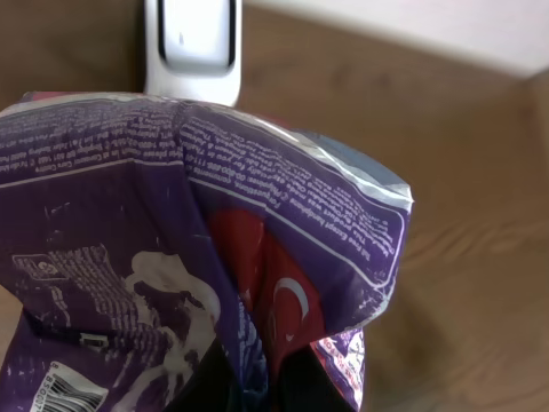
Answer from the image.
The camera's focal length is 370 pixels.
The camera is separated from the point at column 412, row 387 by 0.497 meters.
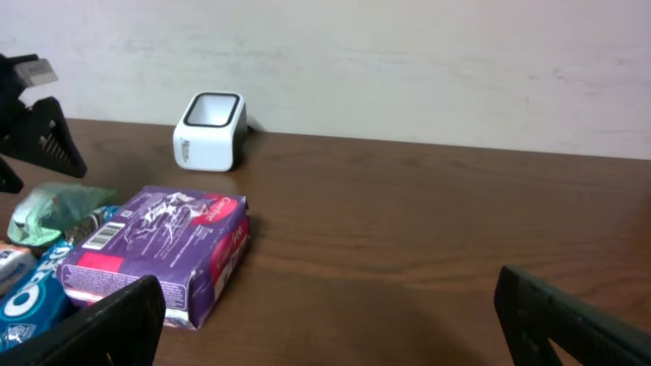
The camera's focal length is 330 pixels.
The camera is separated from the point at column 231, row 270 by 0.305 meters.
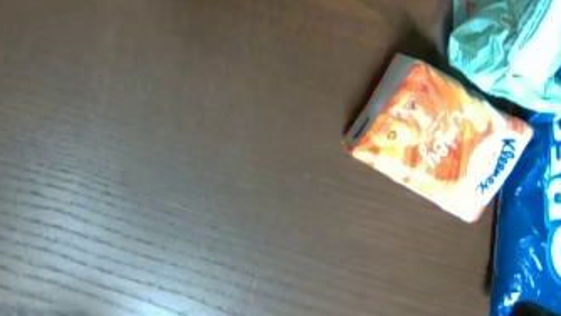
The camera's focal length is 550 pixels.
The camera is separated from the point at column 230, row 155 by 0.272 meters.
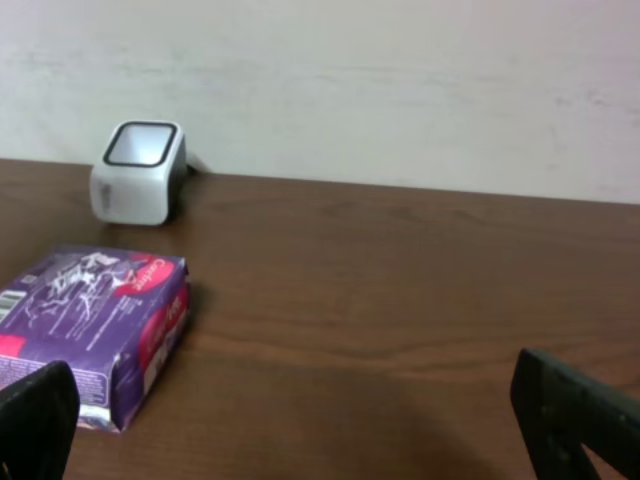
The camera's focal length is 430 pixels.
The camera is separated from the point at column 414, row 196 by 0.583 meters.
